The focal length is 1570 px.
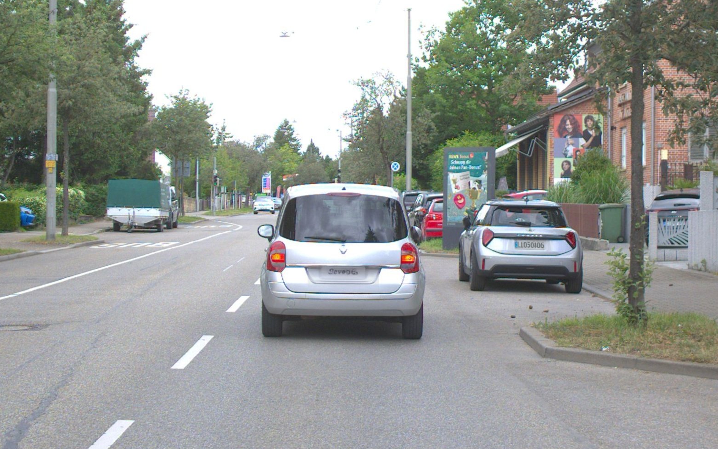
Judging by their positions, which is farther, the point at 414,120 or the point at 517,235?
the point at 414,120

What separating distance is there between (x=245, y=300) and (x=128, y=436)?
11782mm

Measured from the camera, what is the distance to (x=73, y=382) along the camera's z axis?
12.7 m

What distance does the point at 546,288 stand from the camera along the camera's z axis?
25.7 metres

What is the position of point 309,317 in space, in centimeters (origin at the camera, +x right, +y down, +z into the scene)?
(-47, 89, 1510)

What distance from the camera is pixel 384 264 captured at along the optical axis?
1510cm

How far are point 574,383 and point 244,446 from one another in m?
4.24

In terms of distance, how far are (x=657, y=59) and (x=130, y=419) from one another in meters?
6.98

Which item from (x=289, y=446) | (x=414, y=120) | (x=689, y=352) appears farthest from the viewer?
(x=414, y=120)

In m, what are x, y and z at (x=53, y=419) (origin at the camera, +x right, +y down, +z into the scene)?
(-2.04, 1.29, 10.48)

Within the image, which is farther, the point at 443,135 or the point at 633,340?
the point at 443,135

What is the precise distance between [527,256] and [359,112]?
55.4 metres

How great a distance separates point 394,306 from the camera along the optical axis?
49.5ft

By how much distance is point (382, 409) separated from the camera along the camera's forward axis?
11.3 meters

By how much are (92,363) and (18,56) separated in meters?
23.0

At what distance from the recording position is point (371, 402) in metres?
11.7

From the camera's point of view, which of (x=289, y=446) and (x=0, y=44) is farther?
(x=0, y=44)

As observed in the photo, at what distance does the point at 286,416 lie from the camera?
10754mm

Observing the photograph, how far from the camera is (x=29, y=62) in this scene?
3557 cm

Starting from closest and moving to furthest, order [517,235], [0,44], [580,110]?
1. [517,235]
2. [0,44]
3. [580,110]

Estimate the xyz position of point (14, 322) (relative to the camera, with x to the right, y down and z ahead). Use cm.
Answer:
(-399, 112, 1818)

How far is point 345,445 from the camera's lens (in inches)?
378

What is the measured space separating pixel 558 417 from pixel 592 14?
661 cm
